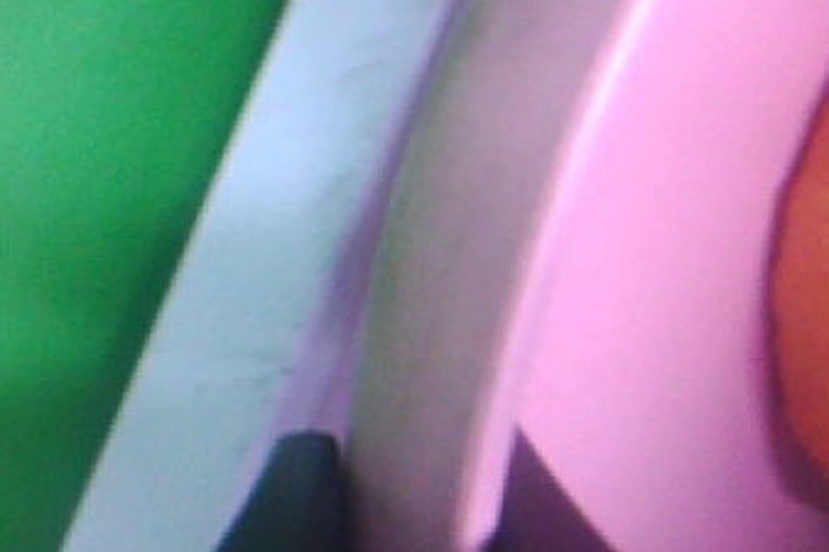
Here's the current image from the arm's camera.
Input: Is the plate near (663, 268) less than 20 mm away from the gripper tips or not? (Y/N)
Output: N
